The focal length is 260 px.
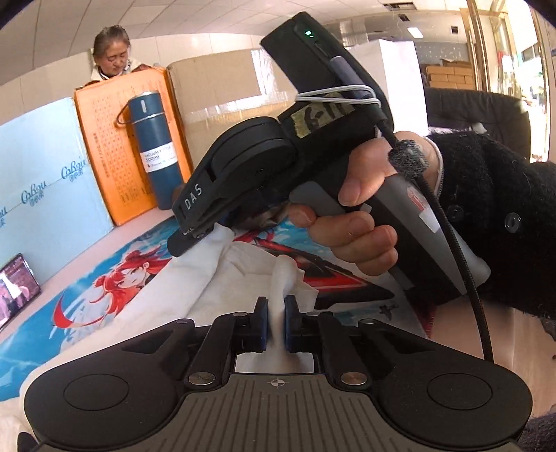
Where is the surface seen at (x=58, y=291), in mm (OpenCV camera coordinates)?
(-324, 76, 272)

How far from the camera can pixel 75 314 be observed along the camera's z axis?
0.222m

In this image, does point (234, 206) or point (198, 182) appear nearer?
point (198, 182)

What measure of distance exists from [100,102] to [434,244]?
54.8cm

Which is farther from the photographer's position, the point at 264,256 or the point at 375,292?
the point at 264,256

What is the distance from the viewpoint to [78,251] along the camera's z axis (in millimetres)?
367

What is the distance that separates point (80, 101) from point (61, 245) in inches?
10.50

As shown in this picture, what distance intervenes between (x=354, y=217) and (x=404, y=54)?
0.588 m

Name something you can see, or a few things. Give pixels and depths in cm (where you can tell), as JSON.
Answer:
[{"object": "cream-white garment", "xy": [195, 278], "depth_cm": 22.4}, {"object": "person", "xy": [113, 56]}, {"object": "anime-print desk mat", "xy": [104, 289], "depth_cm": 25.8}]

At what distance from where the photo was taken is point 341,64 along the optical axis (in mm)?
101

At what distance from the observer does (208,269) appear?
233mm

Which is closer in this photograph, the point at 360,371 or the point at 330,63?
the point at 360,371

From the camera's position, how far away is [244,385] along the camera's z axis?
0.188 ft

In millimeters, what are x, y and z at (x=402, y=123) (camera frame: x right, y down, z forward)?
(289, -273, 523)

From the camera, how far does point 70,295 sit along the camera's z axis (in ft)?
0.850

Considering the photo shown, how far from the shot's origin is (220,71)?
0.460 meters

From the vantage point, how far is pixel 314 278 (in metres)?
0.215

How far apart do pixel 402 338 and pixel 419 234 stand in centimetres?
6.8
